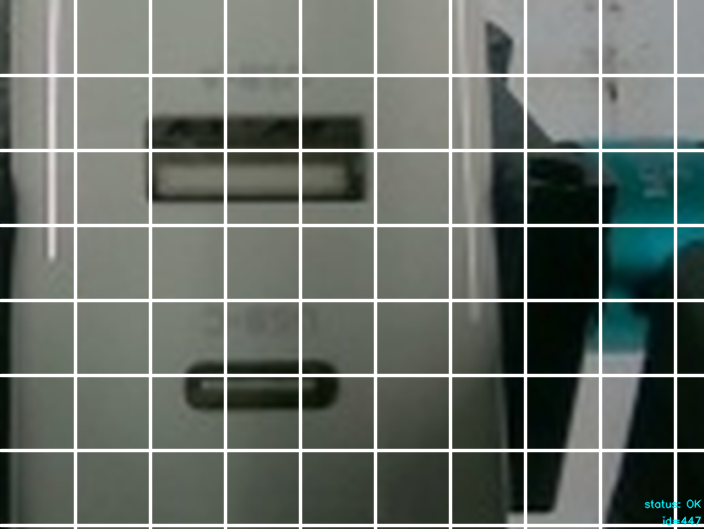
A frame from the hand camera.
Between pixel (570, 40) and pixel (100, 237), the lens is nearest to pixel (100, 237).
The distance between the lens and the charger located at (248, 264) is 84 millimetres.
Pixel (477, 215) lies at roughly 88 millimetres from the camera.
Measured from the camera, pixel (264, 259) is 85 millimetres away.
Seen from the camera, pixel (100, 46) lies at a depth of 84 millimetres.
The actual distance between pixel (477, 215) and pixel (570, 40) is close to 74 millimetres.
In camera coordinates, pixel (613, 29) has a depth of 157 millimetres.
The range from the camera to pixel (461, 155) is 88 millimetres.
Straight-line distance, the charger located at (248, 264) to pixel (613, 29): 88 millimetres.
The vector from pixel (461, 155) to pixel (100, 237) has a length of 26 millimetres.
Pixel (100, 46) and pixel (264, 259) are 20 millimetres apart.
